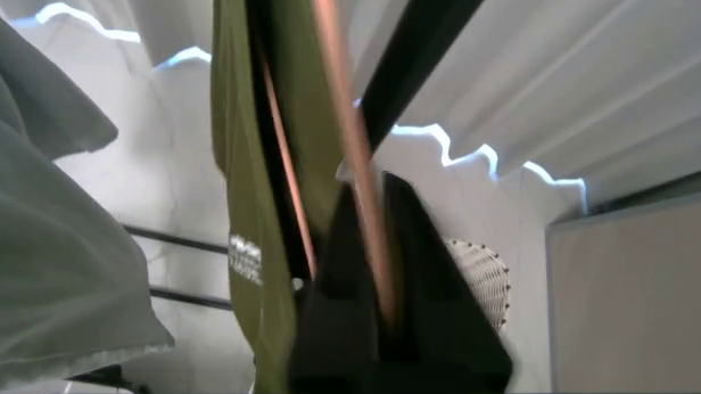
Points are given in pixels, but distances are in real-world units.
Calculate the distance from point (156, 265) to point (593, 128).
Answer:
approx. 128.6 cm
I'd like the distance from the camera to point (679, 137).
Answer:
approx. 102.7 cm
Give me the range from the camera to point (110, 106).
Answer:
approx. 109.4 cm
